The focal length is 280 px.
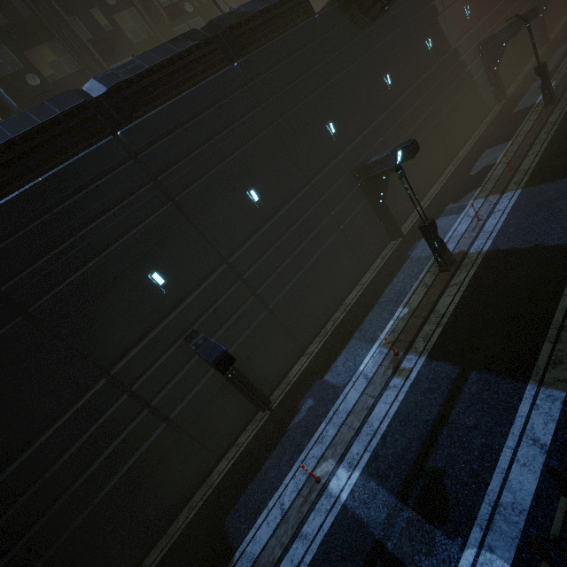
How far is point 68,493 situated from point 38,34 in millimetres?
25155

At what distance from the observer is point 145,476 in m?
10.7

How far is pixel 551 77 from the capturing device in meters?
21.0

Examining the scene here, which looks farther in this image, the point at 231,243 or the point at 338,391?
the point at 231,243

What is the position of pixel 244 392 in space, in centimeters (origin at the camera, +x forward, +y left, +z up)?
(1212, 169, -464)

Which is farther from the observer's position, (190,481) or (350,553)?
(190,481)

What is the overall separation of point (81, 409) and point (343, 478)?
8.71 m

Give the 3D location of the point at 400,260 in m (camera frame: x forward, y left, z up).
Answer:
(15.10, -6.25, 1.25)

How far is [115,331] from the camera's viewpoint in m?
10.1

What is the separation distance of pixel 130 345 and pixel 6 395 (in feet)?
11.7

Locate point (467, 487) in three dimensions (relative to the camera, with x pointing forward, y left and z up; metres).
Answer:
(6.46, -4.19, -4.65)

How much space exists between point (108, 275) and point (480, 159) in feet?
71.5

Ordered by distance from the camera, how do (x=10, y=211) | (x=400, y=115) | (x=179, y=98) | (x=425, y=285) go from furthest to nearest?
(x=400, y=115) → (x=425, y=285) → (x=179, y=98) → (x=10, y=211)

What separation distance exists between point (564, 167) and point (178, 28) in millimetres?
25280

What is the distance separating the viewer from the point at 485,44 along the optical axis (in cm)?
2164

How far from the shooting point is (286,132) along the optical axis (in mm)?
13438

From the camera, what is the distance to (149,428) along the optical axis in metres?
10.5

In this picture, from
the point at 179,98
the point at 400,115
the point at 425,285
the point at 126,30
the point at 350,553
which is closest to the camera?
the point at 350,553

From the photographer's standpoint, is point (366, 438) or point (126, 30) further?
point (126, 30)

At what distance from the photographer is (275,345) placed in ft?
44.2

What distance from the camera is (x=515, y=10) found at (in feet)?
83.1

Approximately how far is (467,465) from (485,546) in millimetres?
1482

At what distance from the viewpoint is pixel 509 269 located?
10281 millimetres
